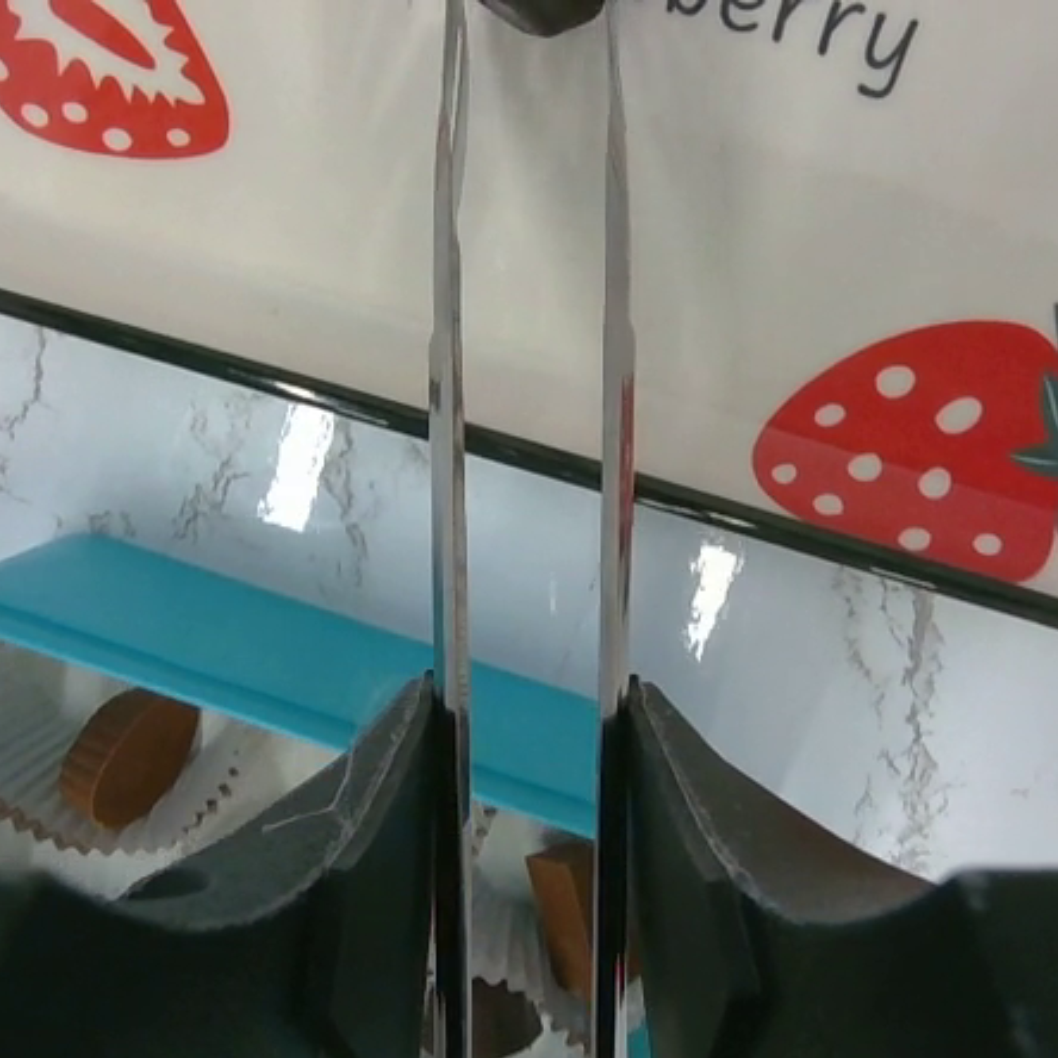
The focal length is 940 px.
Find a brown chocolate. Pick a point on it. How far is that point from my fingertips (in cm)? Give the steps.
Where the fingertips would meet: pixel (531, 704), depth ≈ 14.9 cm
Brown chocolate: pixel (132, 749), depth ≈ 22.2 cm
Ahead = object depth − fingertip depth = 22.2 − 14.9 = 7.3 cm
Right of the fingertips ≈ -9.6 cm
Down from the fingertips ≈ 2.1 cm
Distance = √(ahead² + right² + down²) = √(7.3² + (-9.6)² + 2.1²) = 12.2 cm
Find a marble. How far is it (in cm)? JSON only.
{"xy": [954, 732], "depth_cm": 23.2}
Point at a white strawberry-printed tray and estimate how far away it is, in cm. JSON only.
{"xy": [973, 251], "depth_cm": 20.0}
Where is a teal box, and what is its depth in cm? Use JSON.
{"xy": [106, 606], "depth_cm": 19.8}
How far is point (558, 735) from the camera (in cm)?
21.0
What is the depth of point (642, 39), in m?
0.194
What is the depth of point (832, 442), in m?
0.212
